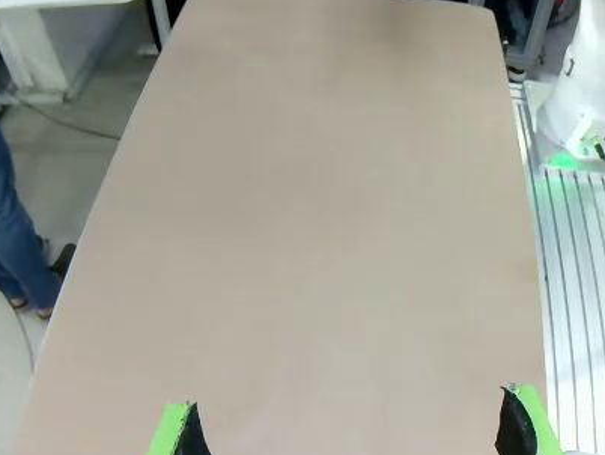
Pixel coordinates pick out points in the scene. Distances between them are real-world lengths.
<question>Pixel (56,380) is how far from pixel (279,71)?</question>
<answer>Just about 58.3 cm.</answer>
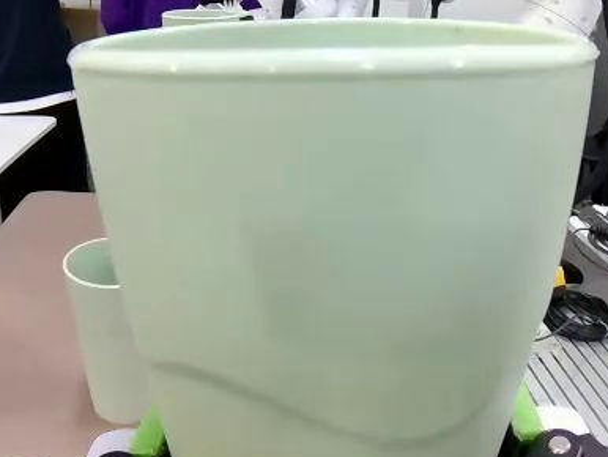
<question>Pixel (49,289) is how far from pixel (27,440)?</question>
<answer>Just about 27.5 cm.</answer>
